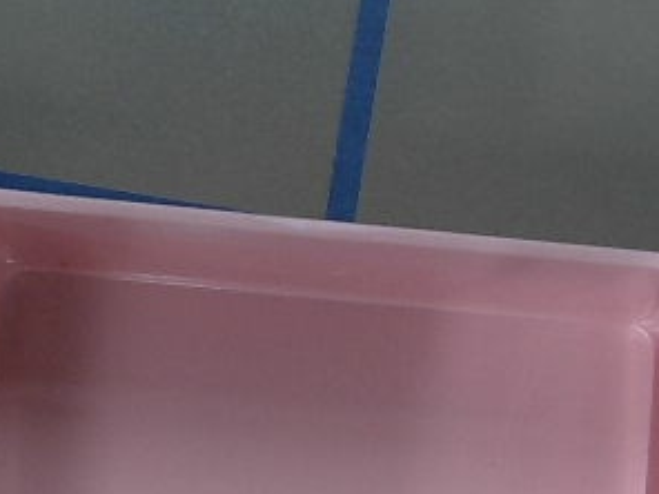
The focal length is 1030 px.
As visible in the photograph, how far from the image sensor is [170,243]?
0.277m

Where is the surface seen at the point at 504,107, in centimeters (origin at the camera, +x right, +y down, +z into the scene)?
(5.9, -4.7, 36.3)

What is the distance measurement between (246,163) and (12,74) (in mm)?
83

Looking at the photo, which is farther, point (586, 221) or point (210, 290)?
point (586, 221)

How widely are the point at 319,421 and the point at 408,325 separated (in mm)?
44

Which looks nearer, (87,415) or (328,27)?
(87,415)

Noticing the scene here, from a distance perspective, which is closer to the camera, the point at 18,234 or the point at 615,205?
the point at 18,234

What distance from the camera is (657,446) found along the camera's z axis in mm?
352

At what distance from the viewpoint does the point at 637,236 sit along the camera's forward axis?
365mm

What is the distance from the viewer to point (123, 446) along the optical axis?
331mm

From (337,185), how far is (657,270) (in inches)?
4.79

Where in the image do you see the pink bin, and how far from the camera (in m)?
(372, 245), 0.252 m

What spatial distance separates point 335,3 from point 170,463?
6.50 inches

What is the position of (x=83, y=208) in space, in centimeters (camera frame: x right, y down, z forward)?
(-5.8, -0.9, 24.1)

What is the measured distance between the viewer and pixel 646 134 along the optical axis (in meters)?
0.369

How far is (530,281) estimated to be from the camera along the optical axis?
0.291 m

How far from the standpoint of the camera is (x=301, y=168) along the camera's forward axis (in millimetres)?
350

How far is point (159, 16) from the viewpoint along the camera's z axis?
34.8 centimetres
